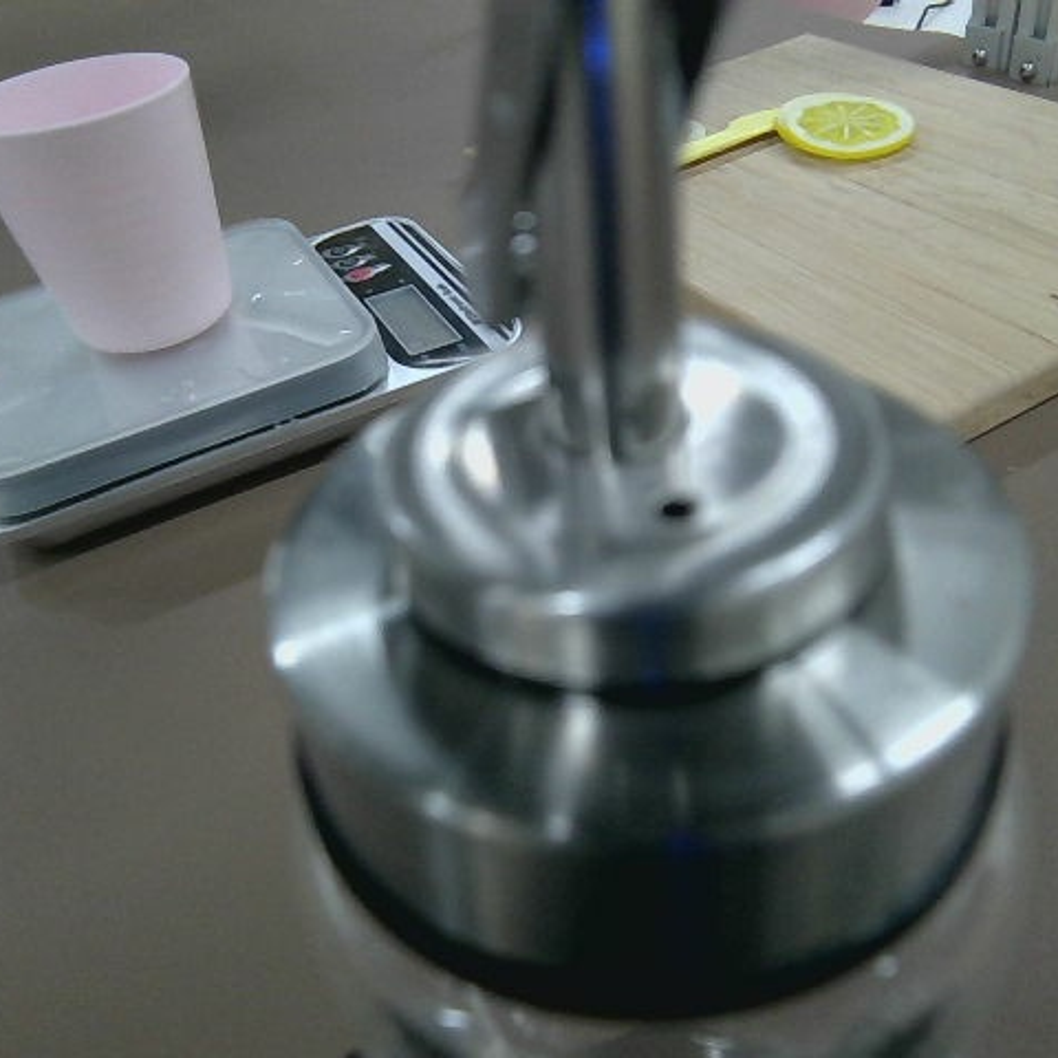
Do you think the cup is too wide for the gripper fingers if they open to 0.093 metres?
Nope.

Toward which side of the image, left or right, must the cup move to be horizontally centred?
Right.

